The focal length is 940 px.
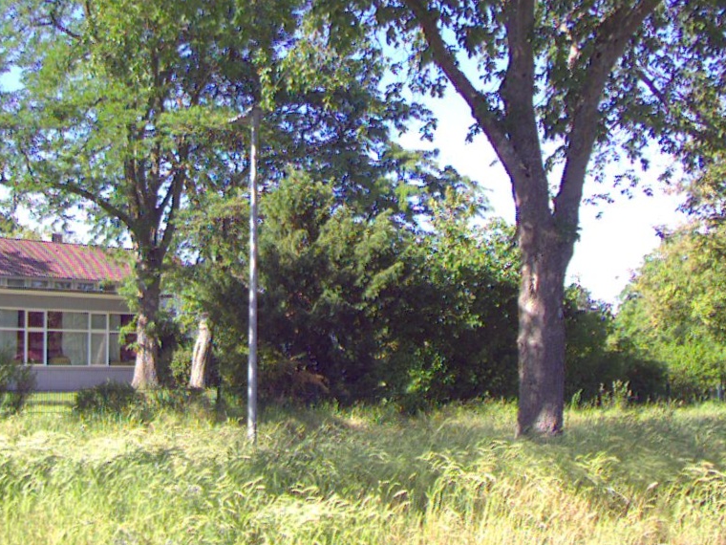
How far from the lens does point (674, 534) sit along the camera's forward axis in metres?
8.10

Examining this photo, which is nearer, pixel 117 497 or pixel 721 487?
pixel 117 497

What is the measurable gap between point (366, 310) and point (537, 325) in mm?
10992

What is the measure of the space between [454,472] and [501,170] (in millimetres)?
4073

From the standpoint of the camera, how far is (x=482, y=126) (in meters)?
11.2

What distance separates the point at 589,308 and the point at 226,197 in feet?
38.0

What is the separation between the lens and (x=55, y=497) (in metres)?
6.26

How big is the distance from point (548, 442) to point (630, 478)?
0.74 metres

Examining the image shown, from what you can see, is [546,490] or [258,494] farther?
[546,490]

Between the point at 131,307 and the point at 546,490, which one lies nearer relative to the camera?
the point at 546,490

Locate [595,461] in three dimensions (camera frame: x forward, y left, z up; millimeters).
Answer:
(8826, -2024, -1633)

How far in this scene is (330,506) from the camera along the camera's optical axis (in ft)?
20.2

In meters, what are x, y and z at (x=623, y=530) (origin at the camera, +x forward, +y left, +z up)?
(7.42, -1.91, -1.87)

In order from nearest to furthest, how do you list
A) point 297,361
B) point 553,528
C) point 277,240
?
point 553,528 < point 297,361 < point 277,240

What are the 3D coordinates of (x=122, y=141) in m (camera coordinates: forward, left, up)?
(29.45, 7.63, 4.01)

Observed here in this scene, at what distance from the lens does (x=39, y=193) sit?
107 ft

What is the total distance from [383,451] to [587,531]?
5.68ft

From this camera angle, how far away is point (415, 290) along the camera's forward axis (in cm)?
2247

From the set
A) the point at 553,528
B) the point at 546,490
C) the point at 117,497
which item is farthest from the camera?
the point at 546,490

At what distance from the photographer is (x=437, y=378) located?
23115mm

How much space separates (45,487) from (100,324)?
36.2m

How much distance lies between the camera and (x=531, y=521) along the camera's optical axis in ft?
25.1

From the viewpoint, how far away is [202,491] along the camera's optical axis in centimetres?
654
